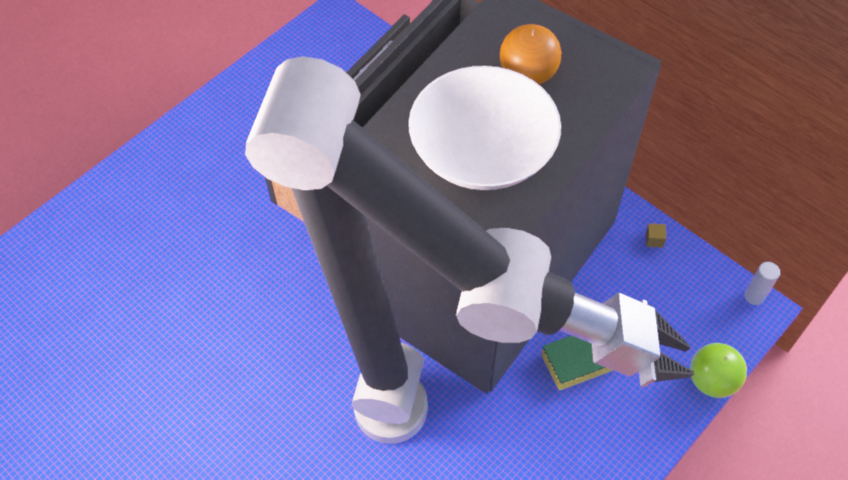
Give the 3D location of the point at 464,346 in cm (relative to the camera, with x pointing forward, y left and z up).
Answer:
(144.4, -6.0, -15.7)

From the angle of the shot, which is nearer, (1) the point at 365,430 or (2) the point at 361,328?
(2) the point at 361,328

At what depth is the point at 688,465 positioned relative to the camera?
2.207 m

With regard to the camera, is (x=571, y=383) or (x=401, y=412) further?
(x=571, y=383)

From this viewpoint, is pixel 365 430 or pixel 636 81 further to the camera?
pixel 365 430

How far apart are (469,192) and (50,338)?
78.0 cm

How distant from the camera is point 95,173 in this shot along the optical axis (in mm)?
1757

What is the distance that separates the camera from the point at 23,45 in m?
2.888

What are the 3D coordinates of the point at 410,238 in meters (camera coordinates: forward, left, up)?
(0.977, 0.014, 0.002)

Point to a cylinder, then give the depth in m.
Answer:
(762, 283), 1.549 m

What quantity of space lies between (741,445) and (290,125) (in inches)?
66.68

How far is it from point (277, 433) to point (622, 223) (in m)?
0.684

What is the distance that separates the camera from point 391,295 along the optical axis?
1472 millimetres

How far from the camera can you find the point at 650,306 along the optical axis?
113.0 centimetres

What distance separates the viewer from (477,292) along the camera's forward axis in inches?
39.84

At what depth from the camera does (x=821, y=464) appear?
2.206 m

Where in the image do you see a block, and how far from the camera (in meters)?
(656, 235), 1.646 meters

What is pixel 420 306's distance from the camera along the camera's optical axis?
143.5cm

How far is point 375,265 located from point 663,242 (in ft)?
2.277
